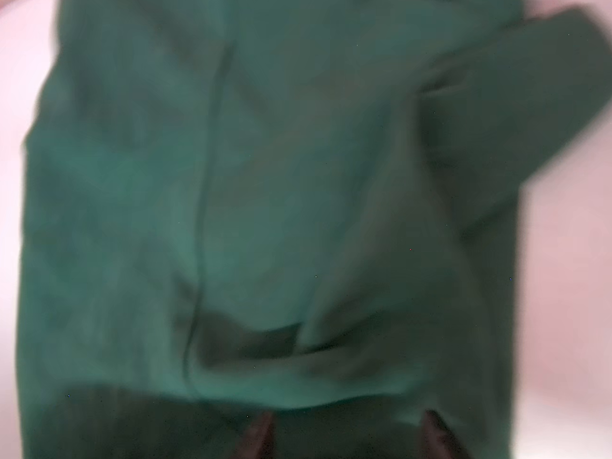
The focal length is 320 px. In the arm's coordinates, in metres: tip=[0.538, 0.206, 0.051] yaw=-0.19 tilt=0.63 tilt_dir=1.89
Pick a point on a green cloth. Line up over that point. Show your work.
Green cloth: at (249, 185)
Where the gripper would land: (362, 400)
Gap right in the picture ≈ -0.047 m
Gap up in the picture ≈ 0.076 m
Picture right, in the arm's axes = (cos(yaw), sin(yaw)) = (cos(-0.19), sin(-0.19)) = (0.982, -0.189)
Picture up, in the arm's axes = (-sin(yaw), cos(yaw)) = (0.189, 0.982)
Move = gap right × picture right + gap up × picture up = -0.047 × (0.982, -0.189) + 0.076 × (0.189, 0.982) = (-0.032, 0.084) m
New position = tip + move = (0.538, 0.206) + (-0.032, 0.084) = (0.506, 0.290) m
Length of the move = √((-0.032)² + 0.084²) = 0.090 m
Already lined up (within 0.02 m)? 0.090 ≥ 0.02, so no
